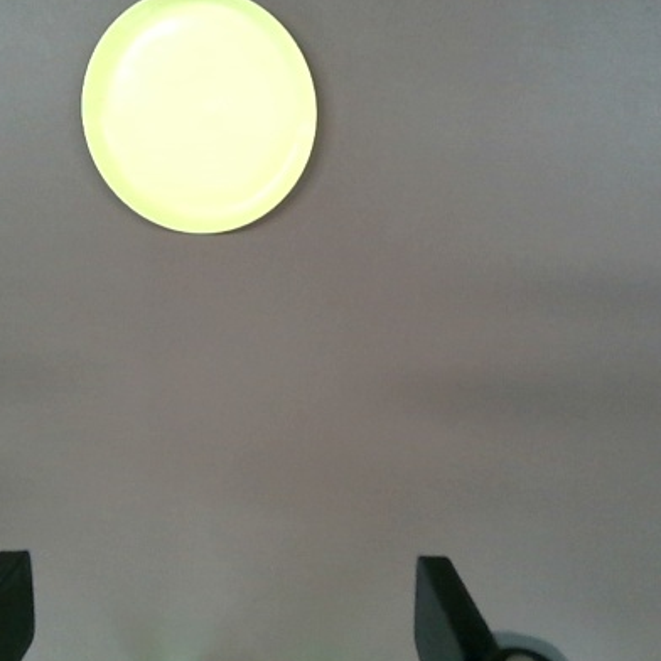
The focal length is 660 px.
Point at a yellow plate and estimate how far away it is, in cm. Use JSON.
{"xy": [201, 108], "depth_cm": 52.2}
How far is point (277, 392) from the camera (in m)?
0.598
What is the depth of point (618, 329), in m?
0.566
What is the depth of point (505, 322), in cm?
56.8
